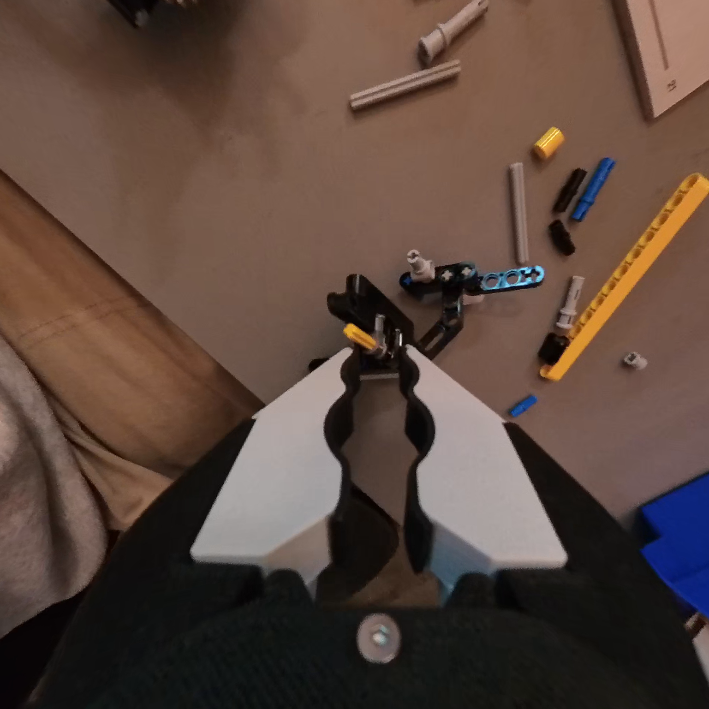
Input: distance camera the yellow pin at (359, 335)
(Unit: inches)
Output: About 4.9 inches.
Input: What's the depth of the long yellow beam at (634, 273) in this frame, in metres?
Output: The depth is 0.161 metres.
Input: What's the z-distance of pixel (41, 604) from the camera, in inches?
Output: I'd estimate 9.5 inches.
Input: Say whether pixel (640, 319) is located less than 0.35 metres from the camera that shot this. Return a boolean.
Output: True
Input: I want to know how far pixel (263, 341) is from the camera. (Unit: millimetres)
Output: Roughly 177 millimetres from the viewpoint.
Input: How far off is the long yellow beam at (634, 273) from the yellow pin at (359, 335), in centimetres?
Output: 13.3 centimetres
